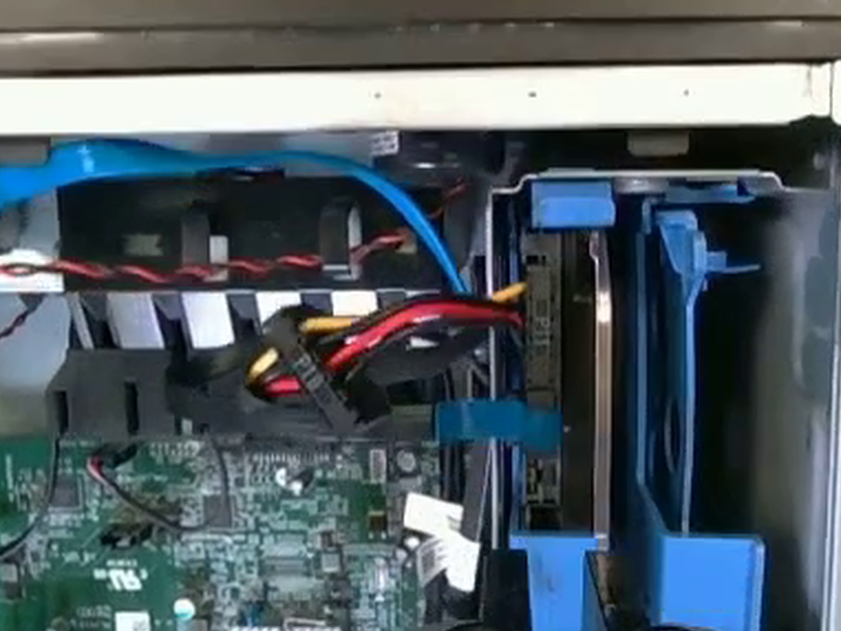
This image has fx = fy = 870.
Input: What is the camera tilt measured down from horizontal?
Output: 83°
